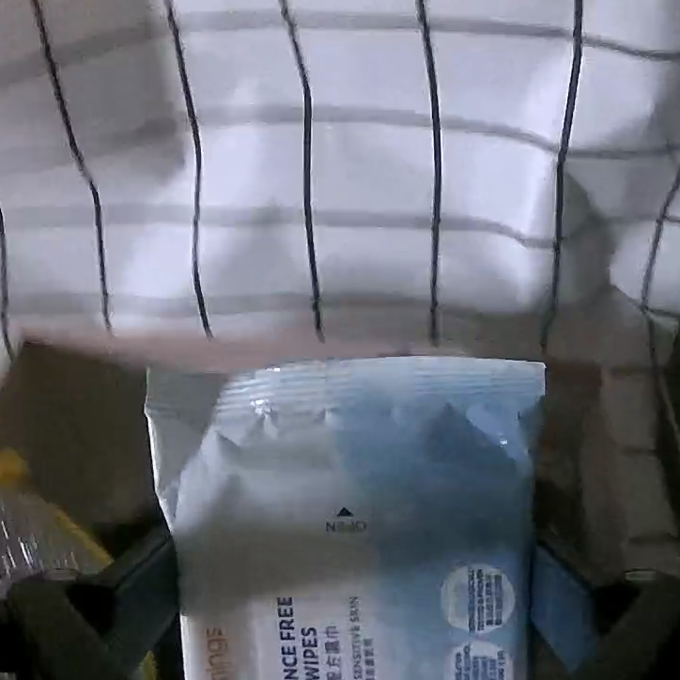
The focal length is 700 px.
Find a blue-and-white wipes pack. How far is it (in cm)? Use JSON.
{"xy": [347, 510], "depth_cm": 12.3}
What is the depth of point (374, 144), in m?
0.237
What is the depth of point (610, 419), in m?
0.261
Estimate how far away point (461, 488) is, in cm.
12.6
